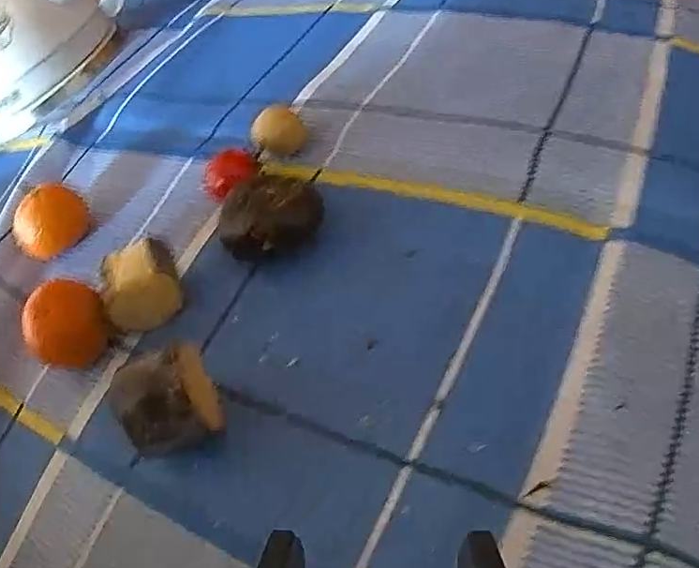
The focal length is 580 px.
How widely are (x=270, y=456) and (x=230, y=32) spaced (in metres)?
0.311

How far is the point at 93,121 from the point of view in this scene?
1.148 ft

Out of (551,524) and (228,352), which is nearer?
(551,524)

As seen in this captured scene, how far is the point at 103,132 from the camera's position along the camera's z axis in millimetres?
335

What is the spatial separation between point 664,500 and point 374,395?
98mm

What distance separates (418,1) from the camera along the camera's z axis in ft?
1.105

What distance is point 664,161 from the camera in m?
0.210

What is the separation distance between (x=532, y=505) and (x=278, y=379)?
9.6 cm

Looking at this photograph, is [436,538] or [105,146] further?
[105,146]

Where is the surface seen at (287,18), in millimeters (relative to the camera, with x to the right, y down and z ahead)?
(-44, -185, 366)

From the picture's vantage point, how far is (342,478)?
17.0 cm

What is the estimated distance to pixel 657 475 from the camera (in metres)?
0.143

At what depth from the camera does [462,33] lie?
301mm

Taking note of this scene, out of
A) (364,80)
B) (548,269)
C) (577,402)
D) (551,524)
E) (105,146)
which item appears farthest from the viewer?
(105,146)

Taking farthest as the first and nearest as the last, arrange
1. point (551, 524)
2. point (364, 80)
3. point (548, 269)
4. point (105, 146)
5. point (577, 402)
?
point (105, 146) > point (364, 80) > point (548, 269) > point (577, 402) > point (551, 524)

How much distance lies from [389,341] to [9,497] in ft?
0.551

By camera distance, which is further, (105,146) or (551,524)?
(105,146)

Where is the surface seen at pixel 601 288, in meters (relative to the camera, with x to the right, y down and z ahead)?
(0.086, -0.001, 0.185)

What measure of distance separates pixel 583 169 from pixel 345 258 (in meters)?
0.103

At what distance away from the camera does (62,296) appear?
210mm

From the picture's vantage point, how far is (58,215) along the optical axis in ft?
0.858

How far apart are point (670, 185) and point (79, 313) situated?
0.782ft

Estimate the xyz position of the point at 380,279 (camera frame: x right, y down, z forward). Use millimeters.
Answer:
(12, -2, 213)
